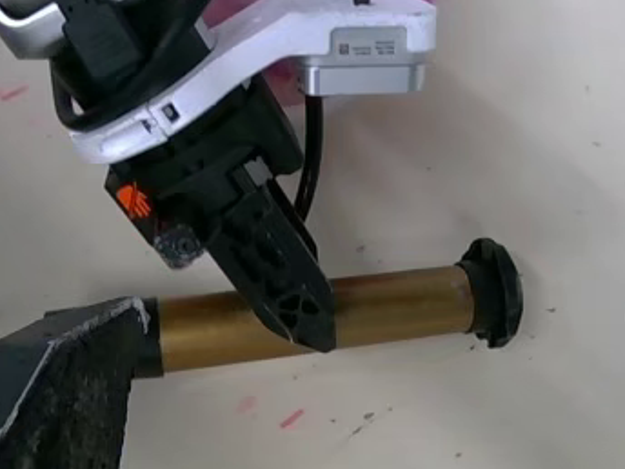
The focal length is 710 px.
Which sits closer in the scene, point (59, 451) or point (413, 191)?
point (59, 451)

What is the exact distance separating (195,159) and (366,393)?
12.9cm

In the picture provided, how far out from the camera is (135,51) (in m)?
0.20

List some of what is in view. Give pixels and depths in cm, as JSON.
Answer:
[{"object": "barrel", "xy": [373, 313], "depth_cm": 27.9}]

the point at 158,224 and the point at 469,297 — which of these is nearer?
the point at 158,224

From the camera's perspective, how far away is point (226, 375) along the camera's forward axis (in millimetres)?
291

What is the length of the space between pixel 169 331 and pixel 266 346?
37mm

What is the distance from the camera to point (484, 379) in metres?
0.29

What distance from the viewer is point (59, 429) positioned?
7.2cm

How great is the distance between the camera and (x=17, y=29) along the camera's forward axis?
0.20 meters

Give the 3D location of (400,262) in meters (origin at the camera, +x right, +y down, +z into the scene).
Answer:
(0.040, 0.013, 0.322)

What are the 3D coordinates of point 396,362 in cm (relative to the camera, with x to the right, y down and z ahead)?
(3.6, 5.4, 29.8)

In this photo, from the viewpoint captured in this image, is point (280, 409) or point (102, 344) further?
point (280, 409)

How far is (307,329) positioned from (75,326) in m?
0.18

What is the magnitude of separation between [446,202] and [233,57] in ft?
0.55

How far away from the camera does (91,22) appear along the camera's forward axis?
19.6 centimetres

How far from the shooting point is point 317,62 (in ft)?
0.70

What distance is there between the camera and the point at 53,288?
0.31 metres
